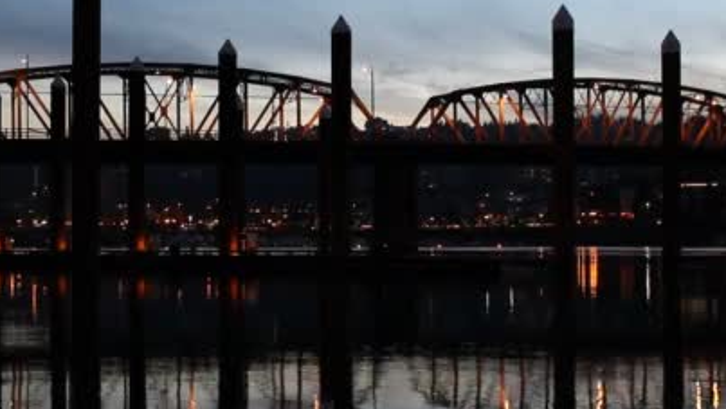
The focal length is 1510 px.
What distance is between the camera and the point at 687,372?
2946 cm

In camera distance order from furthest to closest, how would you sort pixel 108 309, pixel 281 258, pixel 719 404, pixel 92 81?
pixel 281 258, pixel 108 309, pixel 92 81, pixel 719 404

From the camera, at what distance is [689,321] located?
43.7m

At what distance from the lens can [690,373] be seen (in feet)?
95.6

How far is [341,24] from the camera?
72040 mm

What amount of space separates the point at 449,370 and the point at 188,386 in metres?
5.75

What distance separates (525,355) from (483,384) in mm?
5860

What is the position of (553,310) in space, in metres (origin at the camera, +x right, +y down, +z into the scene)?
(6.10, 3.39, 48.36)

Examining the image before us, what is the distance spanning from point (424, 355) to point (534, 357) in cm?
236

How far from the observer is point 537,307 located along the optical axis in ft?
165

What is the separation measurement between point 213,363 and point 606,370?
791 centimetres

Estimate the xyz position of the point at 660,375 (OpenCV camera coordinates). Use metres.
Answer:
(5.65, 3.25, 28.82)

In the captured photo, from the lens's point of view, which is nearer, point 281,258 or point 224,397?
point 224,397

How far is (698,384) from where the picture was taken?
1070 inches

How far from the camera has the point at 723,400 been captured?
81.3ft

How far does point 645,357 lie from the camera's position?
32.6 metres

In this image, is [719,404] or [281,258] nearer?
[719,404]

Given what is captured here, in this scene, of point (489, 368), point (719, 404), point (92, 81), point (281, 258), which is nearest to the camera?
point (719, 404)

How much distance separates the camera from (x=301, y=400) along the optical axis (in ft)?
81.1

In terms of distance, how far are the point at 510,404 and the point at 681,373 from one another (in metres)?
6.05

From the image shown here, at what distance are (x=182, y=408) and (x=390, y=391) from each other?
4008 millimetres

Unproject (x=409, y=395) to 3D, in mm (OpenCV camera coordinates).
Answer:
(790, 3222, 25482)

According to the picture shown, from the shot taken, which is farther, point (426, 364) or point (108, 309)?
point (108, 309)
